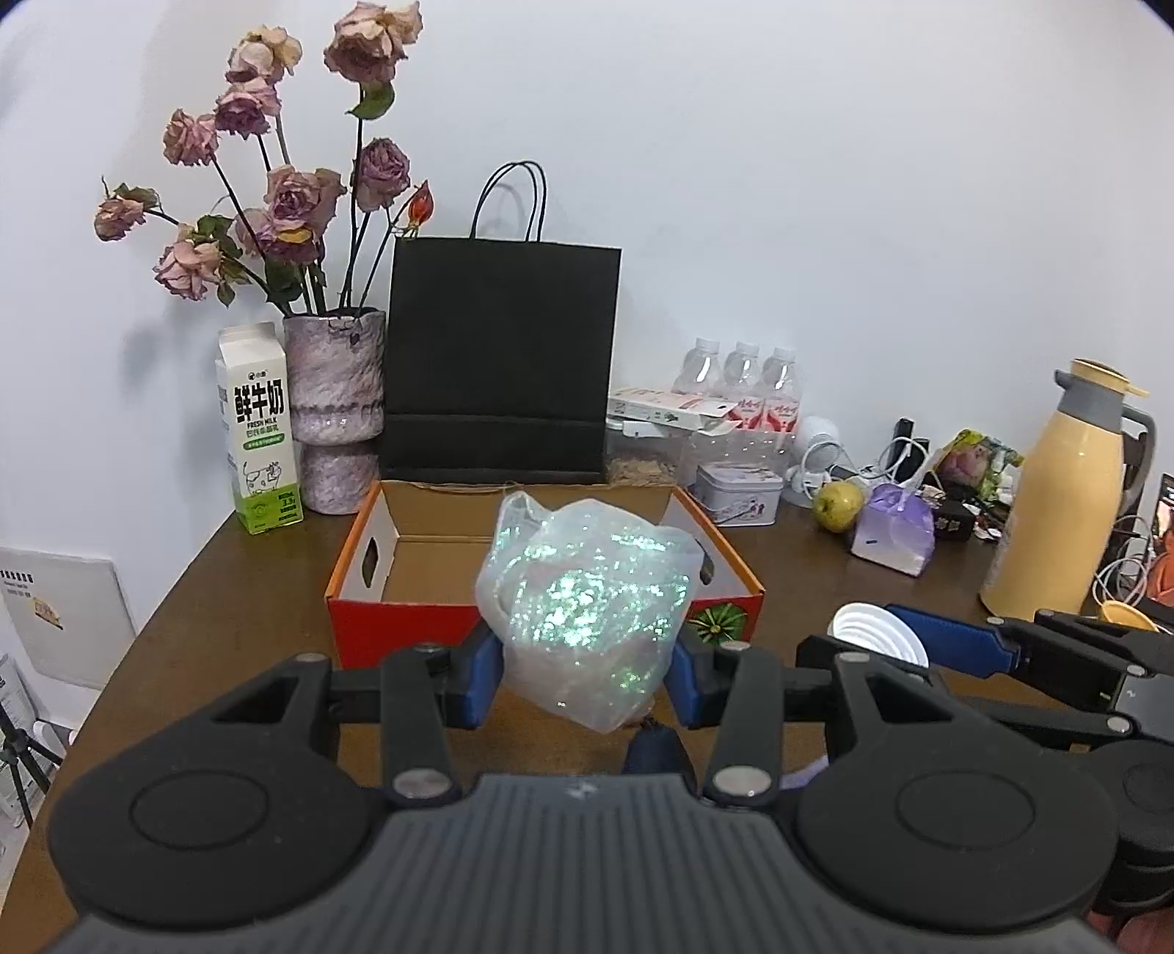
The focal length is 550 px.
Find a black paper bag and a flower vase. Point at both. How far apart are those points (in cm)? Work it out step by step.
Black paper bag: at (499, 332), depth ≈ 58.5 cm
Flower vase: at (332, 352), depth ≈ 54.2 cm
Gap in the image plane ≈ 18.3 cm
Depth gap = 58.5 − 54.2 = 4.3 cm
Straight-line distance = √(gap in the image plane² + depth gap²) = √(18.3² + 4.3²) = 18.8 cm
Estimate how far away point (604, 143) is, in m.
0.617
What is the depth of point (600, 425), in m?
0.638
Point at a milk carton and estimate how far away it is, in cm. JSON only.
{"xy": [250, 365], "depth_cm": 49.9}
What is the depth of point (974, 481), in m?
0.814
